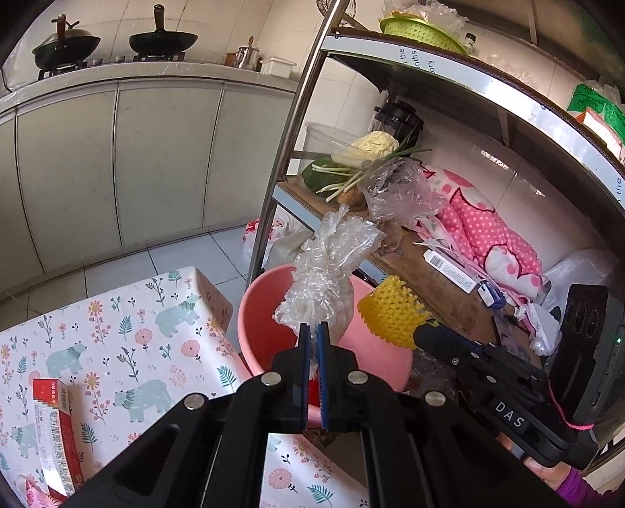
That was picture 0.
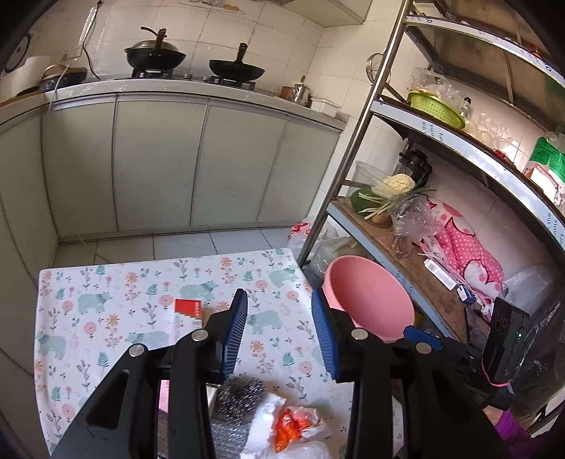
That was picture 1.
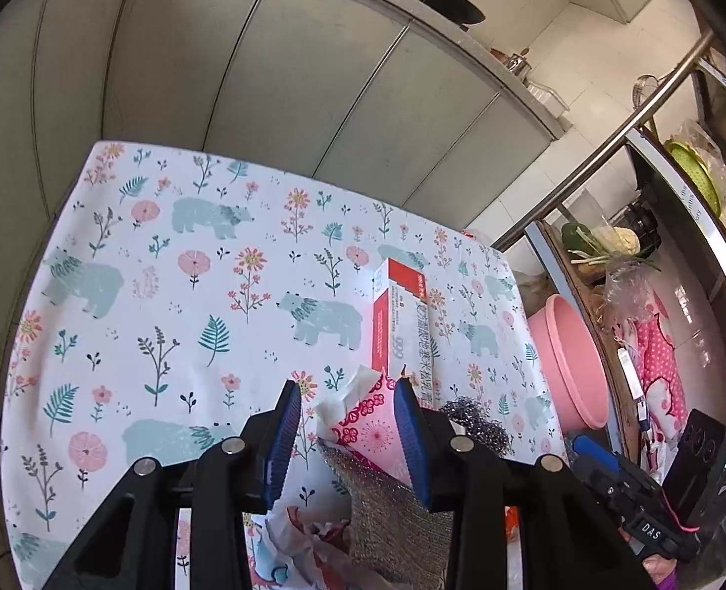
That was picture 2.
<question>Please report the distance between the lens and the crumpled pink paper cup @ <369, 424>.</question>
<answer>14.4 centimetres</answer>
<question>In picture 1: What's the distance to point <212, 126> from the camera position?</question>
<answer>81.1 centimetres</answer>
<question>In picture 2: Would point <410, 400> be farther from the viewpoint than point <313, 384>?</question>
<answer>no</answer>
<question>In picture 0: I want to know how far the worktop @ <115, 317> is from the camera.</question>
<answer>22.0 centimetres</answer>
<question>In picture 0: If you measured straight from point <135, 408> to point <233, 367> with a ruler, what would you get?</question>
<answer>12.0 centimetres</answer>
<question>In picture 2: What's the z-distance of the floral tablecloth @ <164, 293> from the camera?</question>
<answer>15.9 centimetres</answer>
